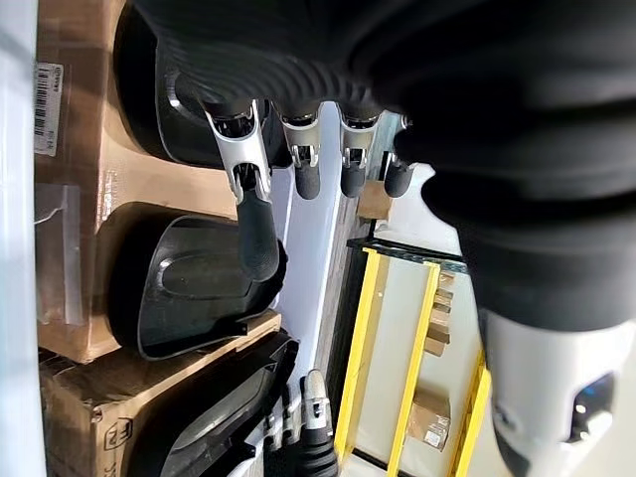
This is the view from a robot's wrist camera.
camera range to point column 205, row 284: 383 mm
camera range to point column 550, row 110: 43 mm
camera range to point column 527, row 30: 40 mm
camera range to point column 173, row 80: 275 mm
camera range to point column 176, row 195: 330 mm
